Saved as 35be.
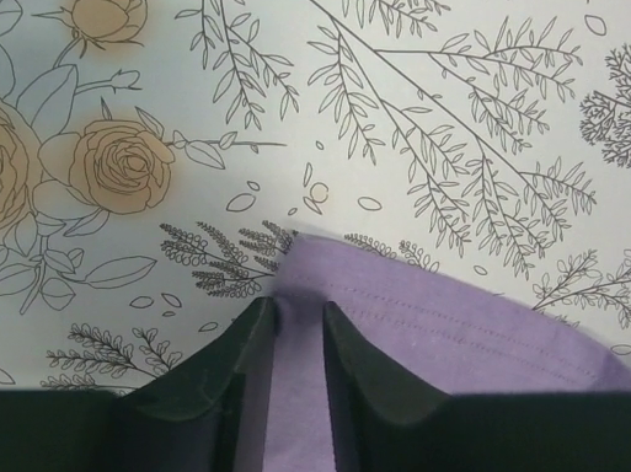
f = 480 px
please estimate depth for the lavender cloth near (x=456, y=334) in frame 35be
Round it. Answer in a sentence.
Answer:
Looking through the camera, the lavender cloth near (x=456, y=334) in frame 35be is about 7 inches away.
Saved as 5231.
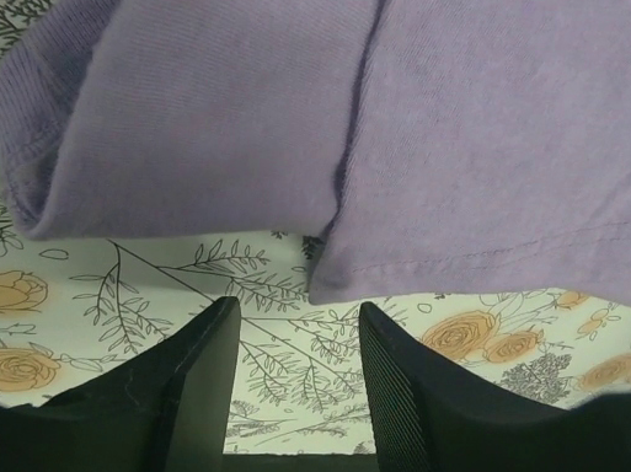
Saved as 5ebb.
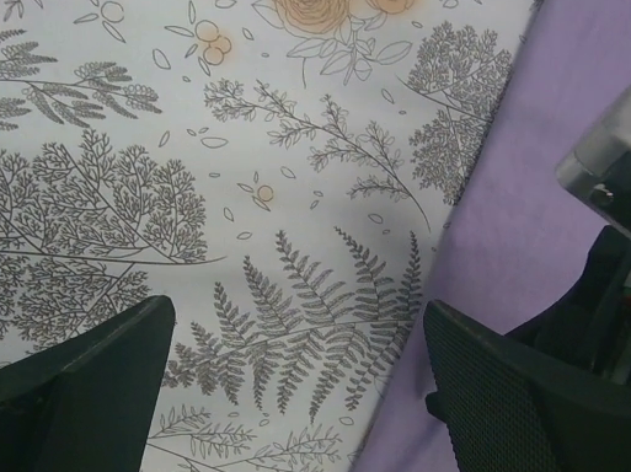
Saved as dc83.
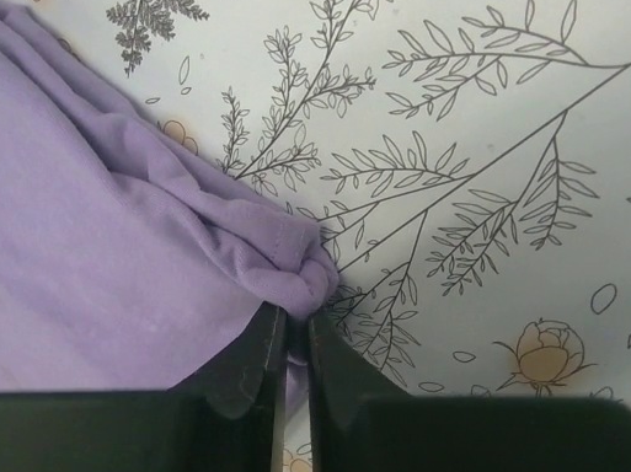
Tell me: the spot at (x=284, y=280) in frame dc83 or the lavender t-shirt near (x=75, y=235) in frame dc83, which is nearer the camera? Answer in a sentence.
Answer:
Comparing the spot at (x=284, y=280) in frame dc83 and the lavender t-shirt near (x=75, y=235) in frame dc83, the smaller distance from the camera belongs to the spot at (x=284, y=280) in frame dc83.
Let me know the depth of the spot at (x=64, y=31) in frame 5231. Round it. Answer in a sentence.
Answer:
The spot at (x=64, y=31) in frame 5231 sits 3 inches from the camera.
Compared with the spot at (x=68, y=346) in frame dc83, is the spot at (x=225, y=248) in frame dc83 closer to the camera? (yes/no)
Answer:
Yes
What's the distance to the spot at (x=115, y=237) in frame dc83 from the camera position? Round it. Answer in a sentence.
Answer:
The image puts the spot at (x=115, y=237) in frame dc83 at a depth of 6 inches.
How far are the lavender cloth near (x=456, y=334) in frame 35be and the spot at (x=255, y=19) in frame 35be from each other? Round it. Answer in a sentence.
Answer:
Going straight from the lavender cloth near (x=456, y=334) in frame 35be to the spot at (x=255, y=19) in frame 35be covers 5 inches.
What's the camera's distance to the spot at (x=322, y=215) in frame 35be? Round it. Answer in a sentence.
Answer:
The spot at (x=322, y=215) in frame 35be lies at roughly 6 inches from the camera.
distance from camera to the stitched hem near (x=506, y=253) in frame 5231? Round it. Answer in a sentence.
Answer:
The stitched hem near (x=506, y=253) in frame 5231 sits 7 inches from the camera.
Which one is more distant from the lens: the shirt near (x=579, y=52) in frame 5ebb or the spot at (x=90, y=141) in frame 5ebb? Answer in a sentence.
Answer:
Out of the shirt near (x=579, y=52) in frame 5ebb and the spot at (x=90, y=141) in frame 5ebb, the one further from the camera is the shirt near (x=579, y=52) in frame 5ebb.
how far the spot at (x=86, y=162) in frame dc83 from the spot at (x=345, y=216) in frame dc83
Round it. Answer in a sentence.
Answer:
A string stretched from the spot at (x=86, y=162) in frame dc83 to the spot at (x=345, y=216) in frame dc83 would measure 3 inches.
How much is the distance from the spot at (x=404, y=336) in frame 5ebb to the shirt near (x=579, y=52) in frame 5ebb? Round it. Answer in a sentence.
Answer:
Measured point to point, the spot at (x=404, y=336) in frame 5ebb and the shirt near (x=579, y=52) in frame 5ebb are 7 inches apart.
